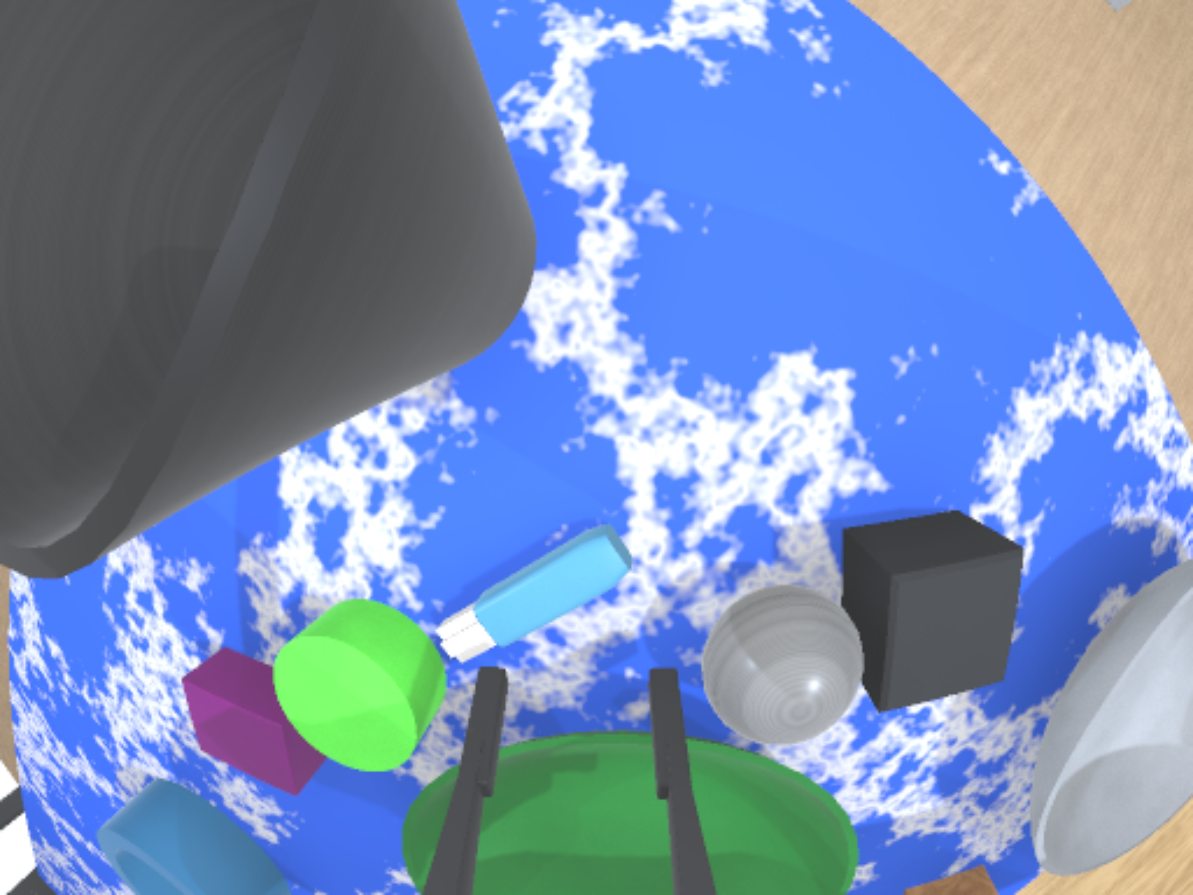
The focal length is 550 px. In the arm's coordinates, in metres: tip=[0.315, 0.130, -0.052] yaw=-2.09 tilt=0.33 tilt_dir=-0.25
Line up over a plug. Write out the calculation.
Plug: pixel (539, 593)
Going straight down, the gripper lands at: (586, 639)
Offset right in the picture ≈ -0.009 m
Offset up in the picture ≈ 0.020 m
Picture right, in the arm's axes = (cos(yaw), sin(yaw)) = (cos(-2.09), sin(-2.09)) = (-0.496, -0.868)
Picture up, in the arm's axes = (-sin(yaw), cos(yaw)) = (0.868, -0.496)
Move = offset right × picture right + offset up × picture up = -0.009 × (-0.496, -0.868) + 0.020 × (0.868, -0.496) = (0.022, -0.002) m
Target = tip + move = (0.315, 0.130) + (0.022, -0.002) = (0.337, 0.128) m
Distance to move = √(0.022² + (-0.002)²) = 0.022 m
Lined up before moving (within 0.02 m)? 0.022 ≥ 0.02, so no
